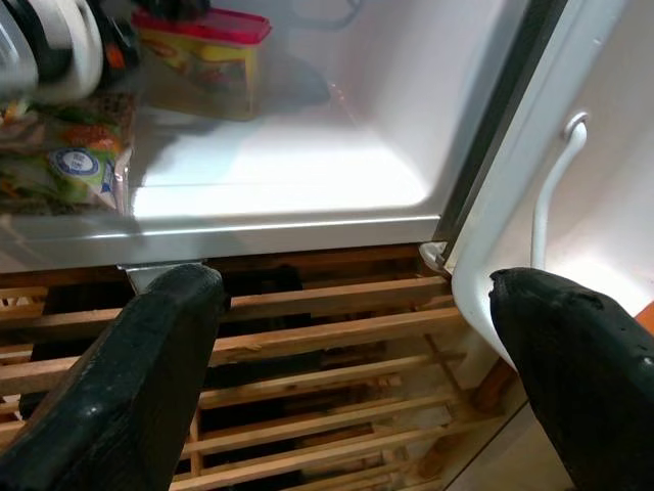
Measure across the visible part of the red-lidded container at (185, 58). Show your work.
Real size ≈ 8.9 cm
Edge pixels: (144, 53), (260, 68)
Size in pixels = √((260 - 144)² + (68 - 53)²) = 117 px
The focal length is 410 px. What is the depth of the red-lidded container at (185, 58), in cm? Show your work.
Depth = focal length × real size / size in pixels = 410 × 8.9 / 117 = 31.2 cm
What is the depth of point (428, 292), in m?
0.29
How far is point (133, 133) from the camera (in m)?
0.29
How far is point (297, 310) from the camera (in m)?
0.26
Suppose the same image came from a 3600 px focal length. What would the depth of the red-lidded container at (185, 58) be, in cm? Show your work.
Depth = focal length × real size / size in pixels = 3600 × 8.9 / 117 = 273.8 cm
